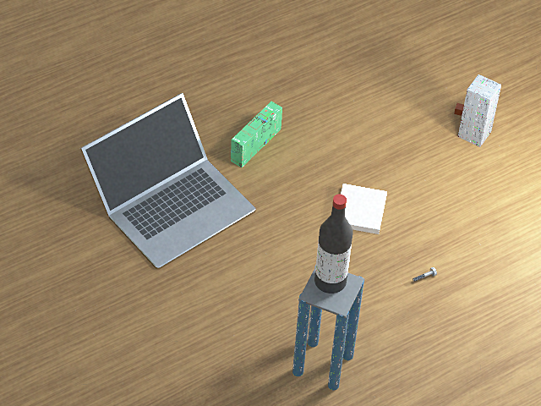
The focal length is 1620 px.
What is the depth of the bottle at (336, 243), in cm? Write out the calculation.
True size ~ 7.3 cm
Edge pixels: (319, 241), (350, 245)
Size in the image = sqrt((350 - 319)**2 + (245 - 241)**2) = 31 px
Depth = focal length * true size / size in the image = 1620 * 7.3 / 31 = 381.5 cm
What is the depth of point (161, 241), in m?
4.248
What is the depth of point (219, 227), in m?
4.284
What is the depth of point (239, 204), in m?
4.338
